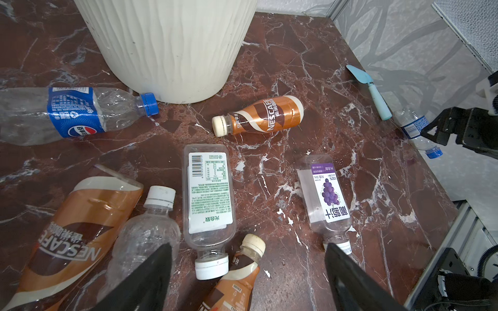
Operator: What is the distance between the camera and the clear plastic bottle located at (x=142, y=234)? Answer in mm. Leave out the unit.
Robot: 177
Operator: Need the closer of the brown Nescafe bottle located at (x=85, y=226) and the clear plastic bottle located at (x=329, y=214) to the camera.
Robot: brown Nescafe bottle
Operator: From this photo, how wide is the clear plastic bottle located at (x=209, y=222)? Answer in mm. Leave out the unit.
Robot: 64
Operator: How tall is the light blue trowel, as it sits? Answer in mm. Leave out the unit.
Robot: 26
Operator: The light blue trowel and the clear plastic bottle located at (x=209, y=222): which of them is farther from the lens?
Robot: light blue trowel
